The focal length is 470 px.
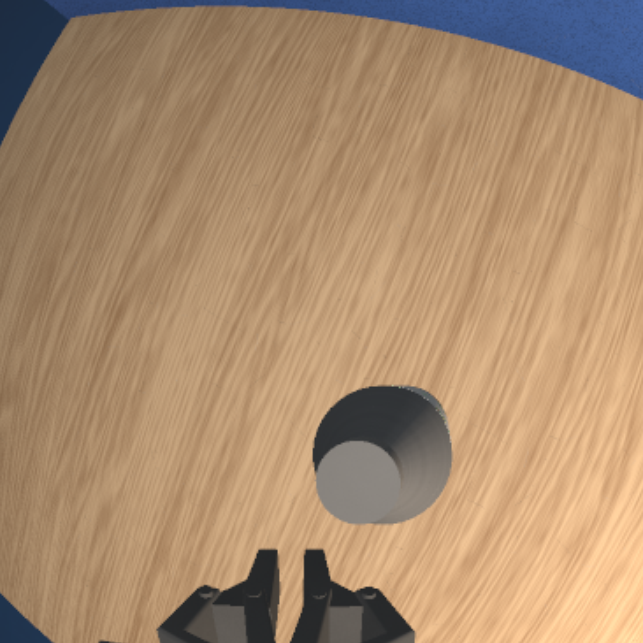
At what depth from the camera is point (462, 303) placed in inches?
13.81

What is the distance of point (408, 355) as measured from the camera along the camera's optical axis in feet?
1.168

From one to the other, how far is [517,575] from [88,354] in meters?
0.450

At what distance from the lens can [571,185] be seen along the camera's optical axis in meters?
0.339

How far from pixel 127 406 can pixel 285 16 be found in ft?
1.436

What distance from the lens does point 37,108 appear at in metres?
0.524

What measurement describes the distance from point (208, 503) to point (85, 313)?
0.234m

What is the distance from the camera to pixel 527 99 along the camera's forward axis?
357 mm

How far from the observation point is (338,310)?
37.5 centimetres

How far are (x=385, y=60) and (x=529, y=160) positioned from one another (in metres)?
0.165

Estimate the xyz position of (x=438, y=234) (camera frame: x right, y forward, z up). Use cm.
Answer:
(9.3, 36.3, 7.1)

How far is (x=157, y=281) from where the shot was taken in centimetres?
42.5

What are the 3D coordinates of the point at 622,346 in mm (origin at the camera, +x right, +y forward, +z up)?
(236, 313, -13)

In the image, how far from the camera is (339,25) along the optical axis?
0.415 metres
